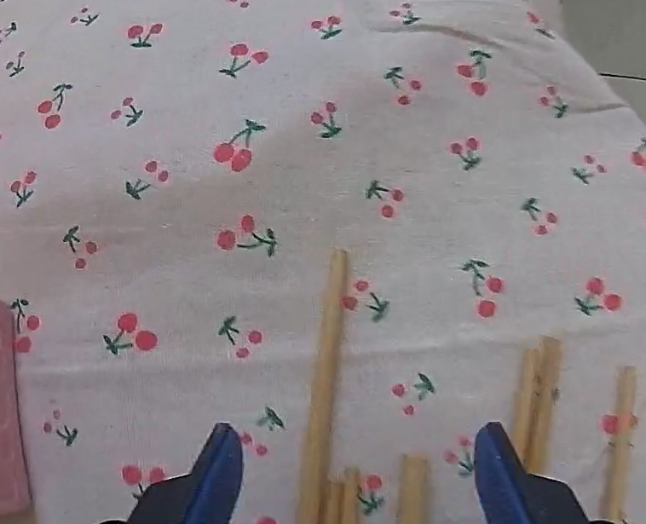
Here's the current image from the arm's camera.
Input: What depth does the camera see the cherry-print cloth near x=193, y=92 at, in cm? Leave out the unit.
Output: 17
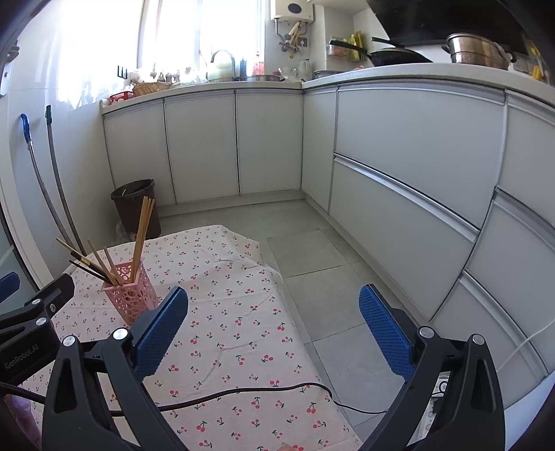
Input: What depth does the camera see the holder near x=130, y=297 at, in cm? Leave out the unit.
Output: 29
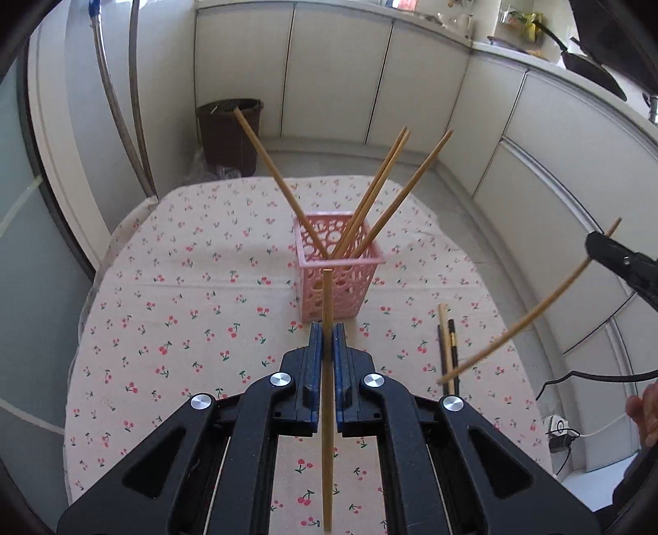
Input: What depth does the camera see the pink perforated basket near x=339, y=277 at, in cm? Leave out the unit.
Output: 23
